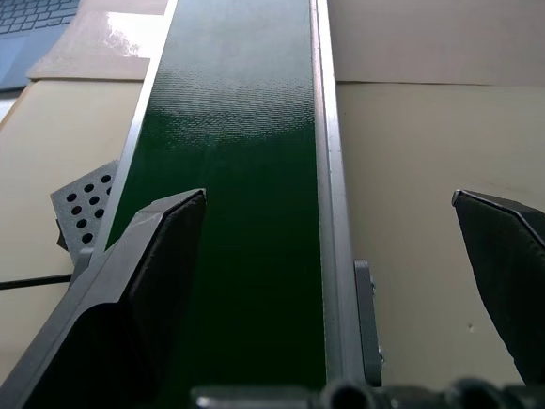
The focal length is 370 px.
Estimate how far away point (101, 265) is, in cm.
6.5
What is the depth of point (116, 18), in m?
0.317
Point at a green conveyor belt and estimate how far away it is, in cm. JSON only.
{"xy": [228, 129], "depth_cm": 16.6}
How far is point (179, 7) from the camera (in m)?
0.221
